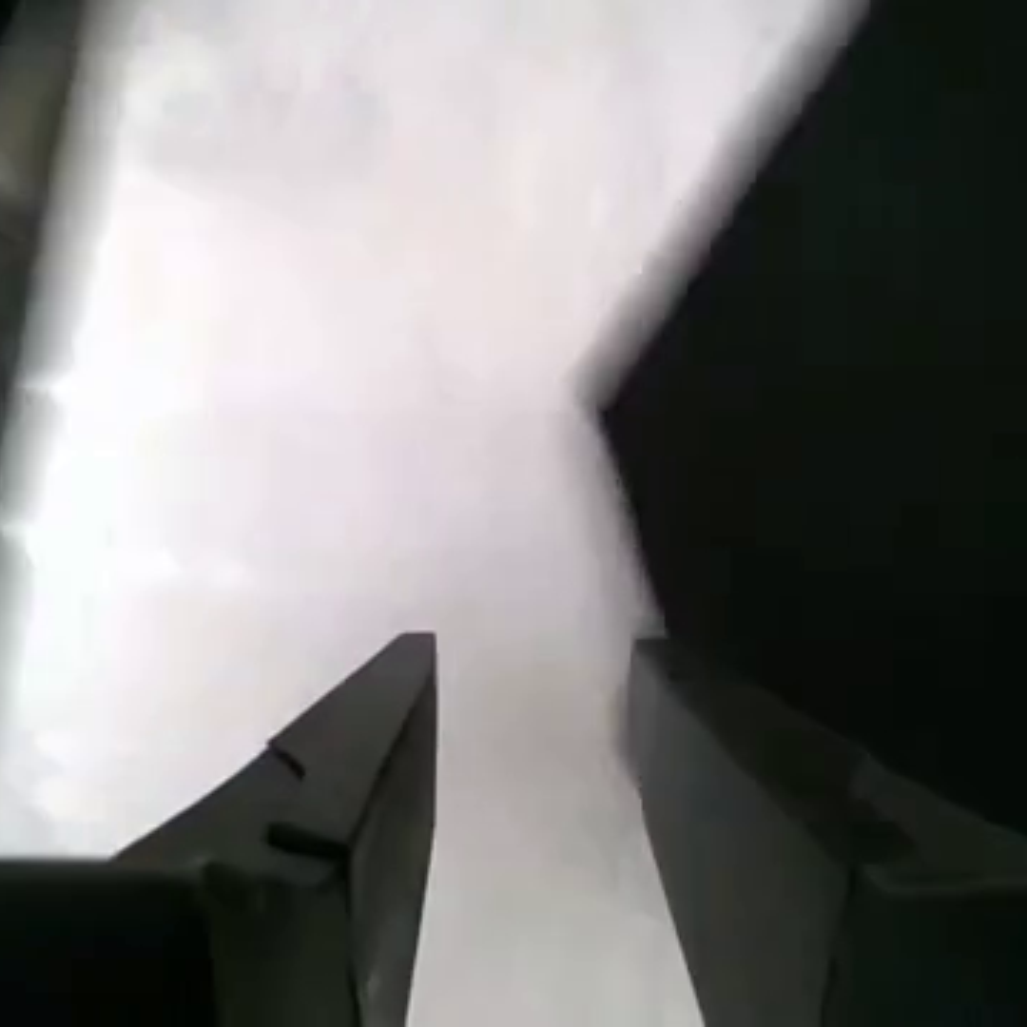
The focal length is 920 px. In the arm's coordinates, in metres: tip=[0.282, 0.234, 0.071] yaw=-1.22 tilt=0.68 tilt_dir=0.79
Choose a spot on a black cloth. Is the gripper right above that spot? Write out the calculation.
Black cloth: at (1008, 429)
Going straight down, the gripper lands at: (607, 697)
Error right in the picture ~ 0.068 m
Error up in the picture ~ 0.043 m
Picture right, in the arm's axes = (cos(yaw), sin(yaw)) = (cos(-1.22), sin(-1.22)) = (0.344, -0.939)
Picture up, in the arm's axes = (-sin(yaw), cos(yaw)) = (0.939, 0.344)
Move = error right * picture right + error up * picture up = 0.068 * (0.344, -0.939) + 0.043 * (0.939, 0.344) = (0.064, -0.049) m
Target = tip + move = (0.282, 0.234) + (0.064, -0.049) = (0.346, 0.185) m
Length of the move = sqrt(0.064**2 + (-0.049)**2) = 0.081 m
Lined up (within 0.02 m)? 0.081 >= 0.02, so no
